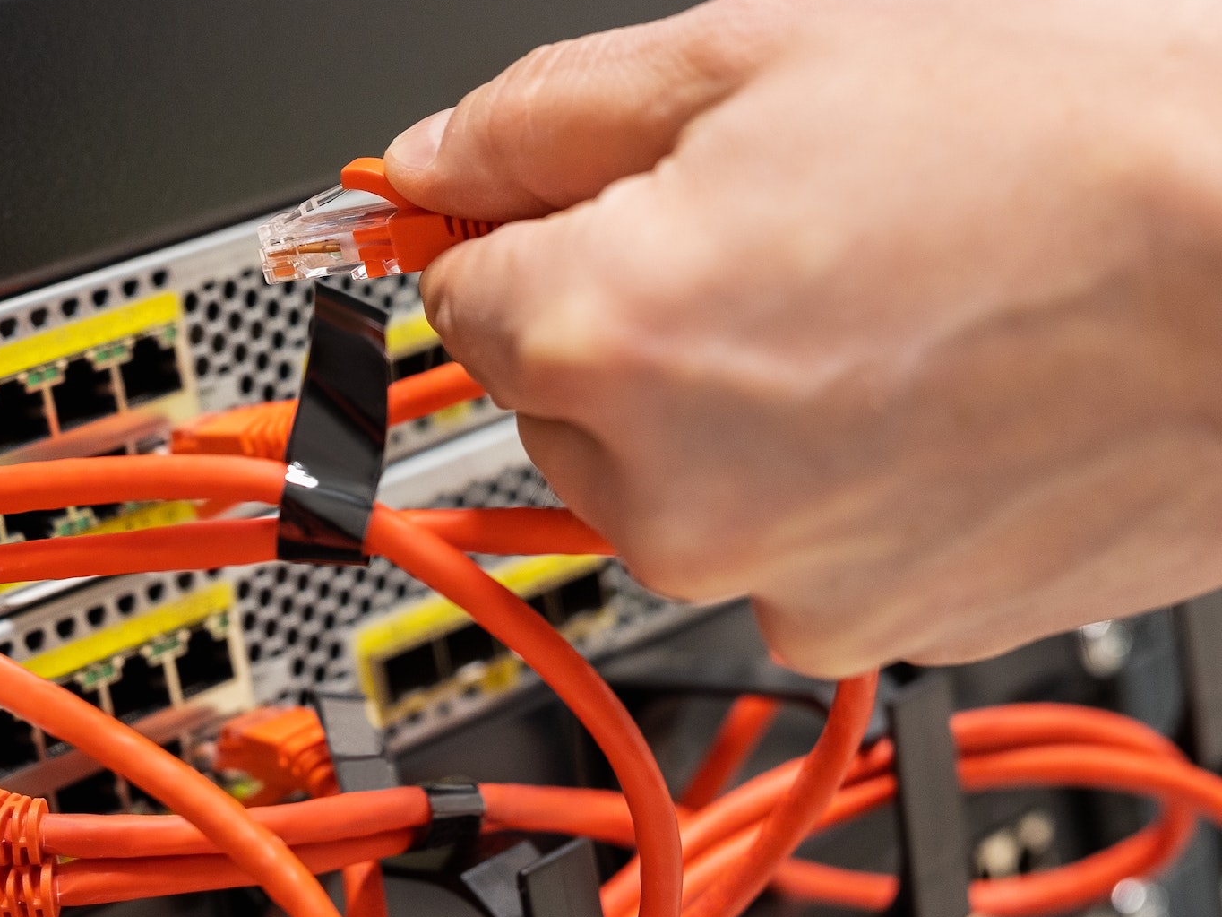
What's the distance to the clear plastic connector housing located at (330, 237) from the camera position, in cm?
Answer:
35.2 centimetres.
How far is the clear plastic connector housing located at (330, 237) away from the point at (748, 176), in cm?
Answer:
7.2 centimetres.
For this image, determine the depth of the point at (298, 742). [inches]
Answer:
15.8 inches.
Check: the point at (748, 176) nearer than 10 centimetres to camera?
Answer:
No.
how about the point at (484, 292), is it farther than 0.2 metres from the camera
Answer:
Yes.
